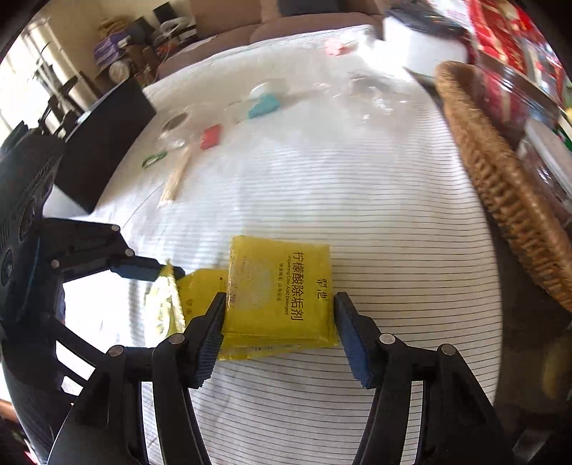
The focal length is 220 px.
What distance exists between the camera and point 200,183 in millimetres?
214

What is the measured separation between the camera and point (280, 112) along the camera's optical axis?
0.24m

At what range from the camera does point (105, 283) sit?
7.41 inches

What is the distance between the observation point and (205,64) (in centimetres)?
46.0

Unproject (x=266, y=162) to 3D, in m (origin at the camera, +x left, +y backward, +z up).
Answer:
(0.014, -0.204, 0.072)

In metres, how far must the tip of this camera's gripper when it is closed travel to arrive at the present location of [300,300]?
0.03

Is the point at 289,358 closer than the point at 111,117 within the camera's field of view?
Yes

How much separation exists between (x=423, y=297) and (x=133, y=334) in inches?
9.24

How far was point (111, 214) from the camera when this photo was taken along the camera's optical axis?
0.24 meters

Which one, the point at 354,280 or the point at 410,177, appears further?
the point at 410,177

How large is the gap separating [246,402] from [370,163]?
0.21 metres

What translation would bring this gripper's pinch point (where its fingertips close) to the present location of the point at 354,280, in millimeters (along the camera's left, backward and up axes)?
(-47, -6, 8)

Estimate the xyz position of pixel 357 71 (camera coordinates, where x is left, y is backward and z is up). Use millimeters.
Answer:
(-123, -265, 266)

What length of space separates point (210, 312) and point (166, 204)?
0.549 ft

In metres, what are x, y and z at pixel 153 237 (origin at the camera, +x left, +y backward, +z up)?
(0.129, -0.197, 0.000)

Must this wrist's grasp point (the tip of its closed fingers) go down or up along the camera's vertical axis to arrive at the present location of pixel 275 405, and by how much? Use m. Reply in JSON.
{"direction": "down", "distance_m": 0.070}

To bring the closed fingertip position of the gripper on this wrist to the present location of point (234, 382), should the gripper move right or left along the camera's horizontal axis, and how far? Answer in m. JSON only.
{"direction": "left", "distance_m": 0.032}

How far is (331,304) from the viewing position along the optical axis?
4.32 inches

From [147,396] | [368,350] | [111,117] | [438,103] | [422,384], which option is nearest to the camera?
[368,350]

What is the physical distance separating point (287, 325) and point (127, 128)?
45.0 cm

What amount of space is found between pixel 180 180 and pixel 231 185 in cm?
7.4

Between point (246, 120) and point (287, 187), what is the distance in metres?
0.14

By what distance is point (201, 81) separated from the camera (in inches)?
15.72

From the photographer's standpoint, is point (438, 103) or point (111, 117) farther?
point (111, 117)

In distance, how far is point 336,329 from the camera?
0.355 feet

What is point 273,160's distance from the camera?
0.20 metres

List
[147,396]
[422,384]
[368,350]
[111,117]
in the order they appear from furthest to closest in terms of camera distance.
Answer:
[111,117] → [147,396] → [422,384] → [368,350]
